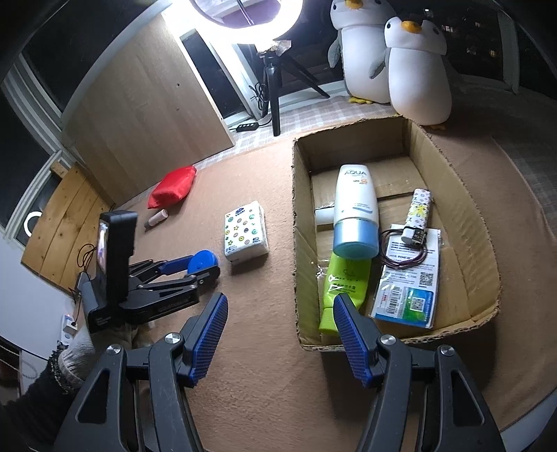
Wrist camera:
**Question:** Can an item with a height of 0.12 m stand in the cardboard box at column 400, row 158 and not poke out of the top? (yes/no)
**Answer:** no

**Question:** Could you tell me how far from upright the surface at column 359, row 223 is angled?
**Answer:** approx. 78 degrees

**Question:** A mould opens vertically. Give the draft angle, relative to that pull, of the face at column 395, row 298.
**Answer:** approx. 84 degrees

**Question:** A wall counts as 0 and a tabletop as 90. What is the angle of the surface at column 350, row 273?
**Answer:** approx. 78 degrees

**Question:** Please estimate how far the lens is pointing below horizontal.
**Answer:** approx. 48 degrees

